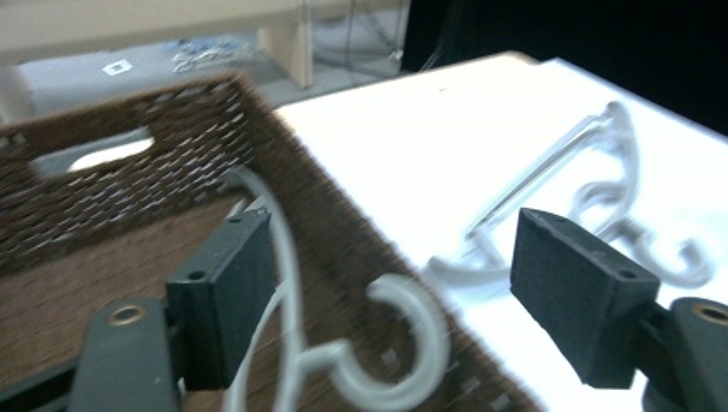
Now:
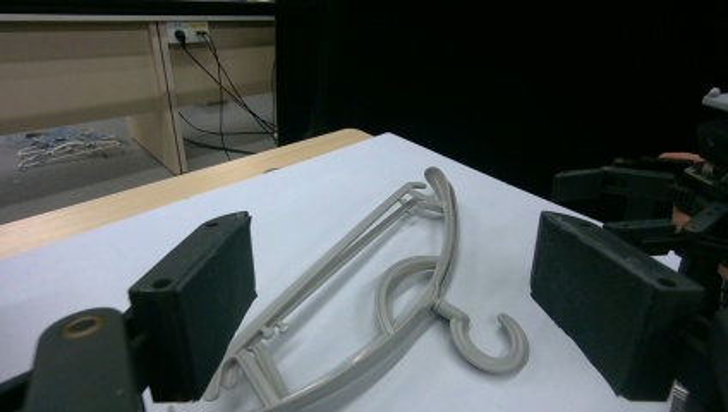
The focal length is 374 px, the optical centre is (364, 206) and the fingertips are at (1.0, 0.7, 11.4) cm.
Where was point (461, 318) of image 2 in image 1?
[652, 233]
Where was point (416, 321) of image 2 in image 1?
[608, 231]
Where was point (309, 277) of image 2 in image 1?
[518, 183]
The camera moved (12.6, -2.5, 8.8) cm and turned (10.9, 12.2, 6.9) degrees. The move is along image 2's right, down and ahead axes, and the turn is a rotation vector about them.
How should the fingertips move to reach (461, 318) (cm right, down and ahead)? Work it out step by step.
In image 1: (652, 233)
Lens distortion: small
With the camera's turn undone = (652, 233) rotated by (-10.9, -12.2, -6.9) degrees = (551, 271)
Disparity in x = 551 - 461 = 90 px
Pixels from centre = 551 - 364 = 187 px
Depth = (focal length · move right - pixels from centre · move ahead) / disparity = (374 · 12.6 - 187 · 8.8) / 90 = (4712.4 - 1645.6) / 90 = 3066.8 / 90 = 34.1 cm
Right of the camera = (x - centre x) · depth / focal length = (461 - 364) · 34.1 / 374 = 8.8 cm
Down from the camera = (y - centre y) · depth / focal length = (318 - 206) · 34.1 / 374 = 10.2 cm
Offset = (right, down, depth) - fingertips = (8.8, 10.2, 34.1) - (1.0, 0.7, 11.4) = (7.8, 9.5, 22.7) cm
If I closed now, would that point be between the fingertips? no
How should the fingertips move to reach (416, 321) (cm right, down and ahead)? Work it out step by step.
In image 1: (608, 231)
Lens distortion: small
With the camera's turn undone = (608, 231) rotated by (-10.9, -12.2, -6.9) degrees = (516, 275)
Disparity in x = 516 - 416 = 100 px
Pixels from centre = 516 - 364 = 152 px
Depth = (focal length · move right - pixels from centre · move ahead) / disparity = (374 · 12.6 - 152 · 8.8) / 100 = (4712.4 - 1337.6) / 100 = 3374.8 / 100 = 33.7 cm
Right of the camera = (x - centre x) · depth / focal length = (416 - 364) · 33.7 / 374 = 4.7 cm
Down from the camera = (y - centre y) · depth / focal length = (321 - 206) · 33.7 / 374 = 10.4 cm
Offset = (right, down, depth) - fingertips = (4.7, 10.4, 33.7) - (1.0, 0.7, 11.4) = (3.7, 9.7, 22.3) cm
If I closed now, would that point be between the fingertips? no
